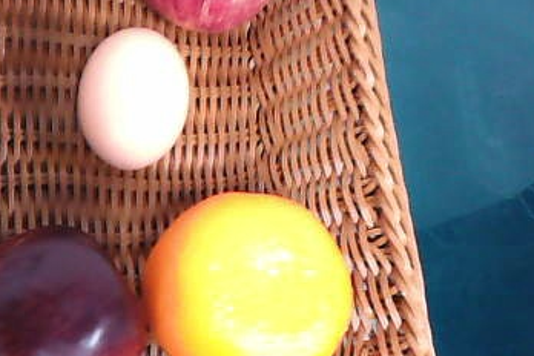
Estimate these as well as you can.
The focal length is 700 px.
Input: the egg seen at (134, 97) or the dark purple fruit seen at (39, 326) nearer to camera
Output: The dark purple fruit, it seems.
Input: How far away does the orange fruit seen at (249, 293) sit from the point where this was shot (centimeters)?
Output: About 23.9 cm from the camera.
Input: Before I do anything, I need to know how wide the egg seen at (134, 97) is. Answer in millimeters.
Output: Approximately 44 mm.
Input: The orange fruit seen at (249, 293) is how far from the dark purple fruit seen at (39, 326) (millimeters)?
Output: I get 71 mm.
